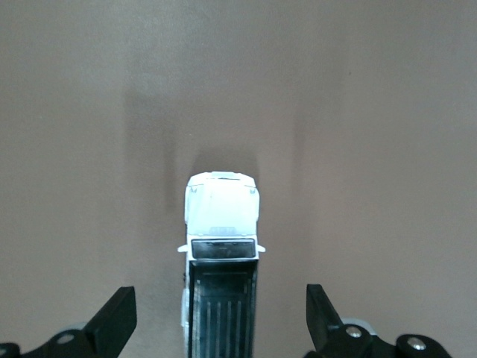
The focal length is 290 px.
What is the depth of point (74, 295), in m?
0.214
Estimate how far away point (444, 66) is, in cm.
23.5
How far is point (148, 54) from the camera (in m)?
0.201
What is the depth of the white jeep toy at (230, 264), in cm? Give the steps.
True size ≈ 4.3 cm
Edges: (186, 264), (256, 264)
Size in pixels = 256 - 186 = 70 px
Distance = focal length · true size / size in pixels = 290 · 4.3 / 70 = 17.8 cm
